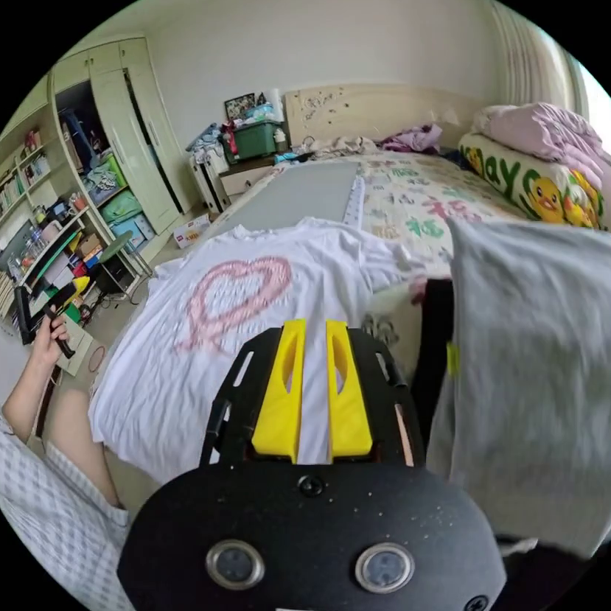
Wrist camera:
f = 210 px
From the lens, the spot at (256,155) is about 75.1 inches away.
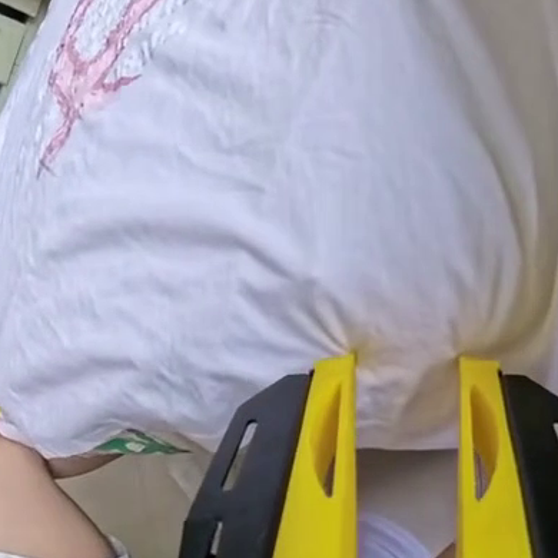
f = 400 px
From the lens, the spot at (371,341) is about 7.4 inches away.
